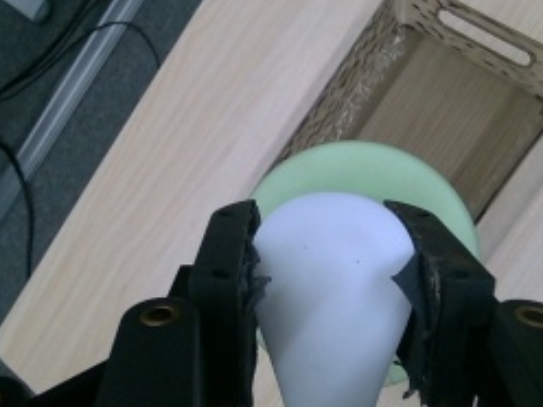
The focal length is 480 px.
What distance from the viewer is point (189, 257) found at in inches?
18.79

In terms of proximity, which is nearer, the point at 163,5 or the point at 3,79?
the point at 163,5

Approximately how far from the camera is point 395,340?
0.285 ft

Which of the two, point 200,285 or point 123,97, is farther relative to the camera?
point 123,97

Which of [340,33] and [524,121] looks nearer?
[524,121]

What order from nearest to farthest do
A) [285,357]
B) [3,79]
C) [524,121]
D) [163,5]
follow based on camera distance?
[285,357]
[524,121]
[163,5]
[3,79]

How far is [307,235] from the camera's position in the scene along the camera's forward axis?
97 mm

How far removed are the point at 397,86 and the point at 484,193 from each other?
124mm

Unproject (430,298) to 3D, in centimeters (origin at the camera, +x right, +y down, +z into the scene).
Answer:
(2.7, 1.6, 8.1)

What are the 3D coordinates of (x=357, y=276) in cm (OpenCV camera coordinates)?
(1.6, 1.4, 9.0)

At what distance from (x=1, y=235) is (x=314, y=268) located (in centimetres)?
141.3

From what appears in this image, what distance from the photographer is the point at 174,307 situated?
73mm

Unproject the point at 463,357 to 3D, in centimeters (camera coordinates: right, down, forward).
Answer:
(3.2, 2.6, 7.8)

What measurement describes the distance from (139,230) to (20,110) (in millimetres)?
1017

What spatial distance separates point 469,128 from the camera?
1.371ft

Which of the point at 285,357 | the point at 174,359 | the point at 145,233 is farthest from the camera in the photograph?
the point at 145,233

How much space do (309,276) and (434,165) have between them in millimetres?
363

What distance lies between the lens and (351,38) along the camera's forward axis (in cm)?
45.5

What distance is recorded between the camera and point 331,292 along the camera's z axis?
89 mm

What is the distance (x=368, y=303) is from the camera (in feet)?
0.29

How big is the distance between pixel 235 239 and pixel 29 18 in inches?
56.58

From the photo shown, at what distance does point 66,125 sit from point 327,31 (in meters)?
1.00

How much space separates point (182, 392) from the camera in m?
0.06
